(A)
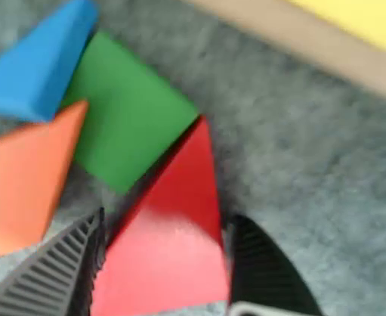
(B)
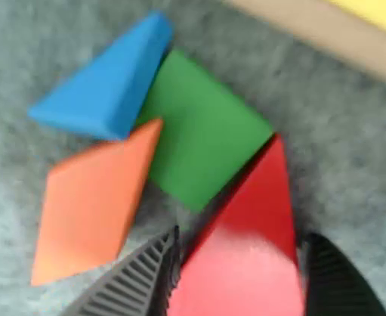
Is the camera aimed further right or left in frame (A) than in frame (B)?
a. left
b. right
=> b
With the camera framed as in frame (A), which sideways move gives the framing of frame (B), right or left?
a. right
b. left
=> b
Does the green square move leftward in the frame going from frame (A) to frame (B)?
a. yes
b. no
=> b
